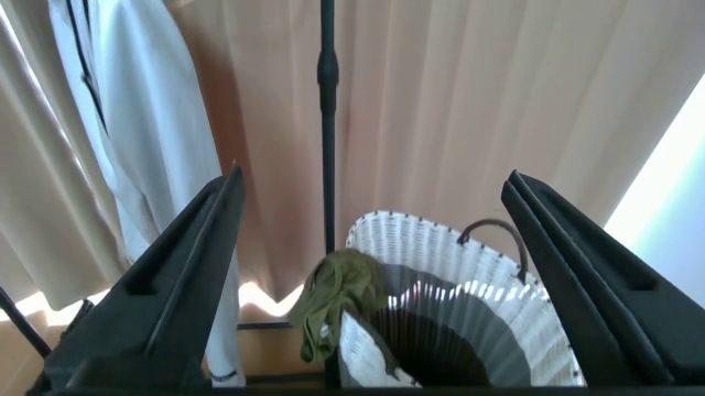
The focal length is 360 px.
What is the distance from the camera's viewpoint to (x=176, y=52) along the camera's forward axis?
41.2 cm

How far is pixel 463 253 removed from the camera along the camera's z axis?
84.8 cm

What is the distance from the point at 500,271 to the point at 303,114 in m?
0.558

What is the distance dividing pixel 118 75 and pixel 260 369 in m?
0.833

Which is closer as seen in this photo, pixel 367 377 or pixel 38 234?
pixel 367 377

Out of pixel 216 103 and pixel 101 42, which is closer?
pixel 101 42

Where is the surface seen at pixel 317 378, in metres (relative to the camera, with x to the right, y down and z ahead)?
(-0.088, 0.482, 0.950)

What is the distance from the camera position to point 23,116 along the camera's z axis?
2.341 ft

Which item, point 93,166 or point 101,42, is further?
point 93,166

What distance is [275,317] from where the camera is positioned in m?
1.087

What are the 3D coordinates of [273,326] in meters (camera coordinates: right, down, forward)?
(-0.227, 0.378, 1.056)

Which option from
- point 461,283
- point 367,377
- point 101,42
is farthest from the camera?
point 461,283

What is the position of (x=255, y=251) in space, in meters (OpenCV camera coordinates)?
(-0.290, 0.161, 1.085)

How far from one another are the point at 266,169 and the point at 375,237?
12.71 inches

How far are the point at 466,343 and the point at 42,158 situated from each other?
109.1cm

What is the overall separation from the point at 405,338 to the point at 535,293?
43.2cm

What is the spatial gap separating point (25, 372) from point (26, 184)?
543 mm

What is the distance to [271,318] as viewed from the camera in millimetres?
1083

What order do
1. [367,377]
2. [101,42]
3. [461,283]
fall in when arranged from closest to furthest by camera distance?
[101,42], [367,377], [461,283]

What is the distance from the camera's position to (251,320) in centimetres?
107.4

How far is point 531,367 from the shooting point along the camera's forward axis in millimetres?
700

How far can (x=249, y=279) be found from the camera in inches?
45.68

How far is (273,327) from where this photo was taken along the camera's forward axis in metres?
1.054
